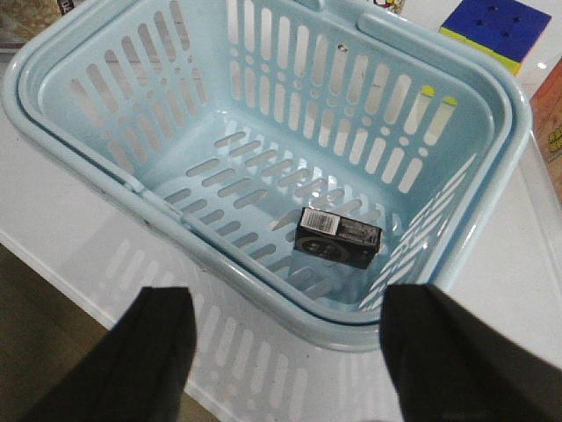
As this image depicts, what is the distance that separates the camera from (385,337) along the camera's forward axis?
10.9 cm

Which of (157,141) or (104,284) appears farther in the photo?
(157,141)

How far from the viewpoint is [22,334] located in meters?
1.185

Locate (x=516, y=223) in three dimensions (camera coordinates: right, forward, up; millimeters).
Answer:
(246, 450, -24)

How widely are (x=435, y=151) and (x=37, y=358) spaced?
47.08 inches

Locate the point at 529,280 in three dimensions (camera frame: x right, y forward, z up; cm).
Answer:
(24.2, 42.1, -7.7)

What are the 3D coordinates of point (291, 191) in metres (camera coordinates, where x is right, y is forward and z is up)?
(0.015, 0.458, 0.010)

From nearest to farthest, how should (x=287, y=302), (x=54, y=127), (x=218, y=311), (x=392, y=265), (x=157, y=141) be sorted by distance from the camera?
(x=287, y=302), (x=54, y=127), (x=392, y=265), (x=218, y=311), (x=157, y=141)

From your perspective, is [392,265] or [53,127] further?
[392,265]

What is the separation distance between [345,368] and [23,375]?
42.85 inches

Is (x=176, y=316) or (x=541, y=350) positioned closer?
(x=176, y=316)

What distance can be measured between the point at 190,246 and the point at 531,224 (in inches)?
14.77

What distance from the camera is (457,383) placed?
79mm

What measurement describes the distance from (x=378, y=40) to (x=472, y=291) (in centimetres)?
25.0

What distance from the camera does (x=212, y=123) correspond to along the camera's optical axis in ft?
1.630

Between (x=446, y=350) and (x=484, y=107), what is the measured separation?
0.259 meters

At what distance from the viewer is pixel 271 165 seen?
0.473 metres

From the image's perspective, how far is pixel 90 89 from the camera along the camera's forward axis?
34.4 cm

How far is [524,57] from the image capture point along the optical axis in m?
0.435

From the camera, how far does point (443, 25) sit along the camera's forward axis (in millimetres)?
455

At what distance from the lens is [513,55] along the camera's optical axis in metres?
0.436

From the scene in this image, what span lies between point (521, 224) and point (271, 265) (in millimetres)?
261

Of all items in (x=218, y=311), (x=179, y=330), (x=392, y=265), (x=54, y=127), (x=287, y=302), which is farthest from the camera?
(x=218, y=311)
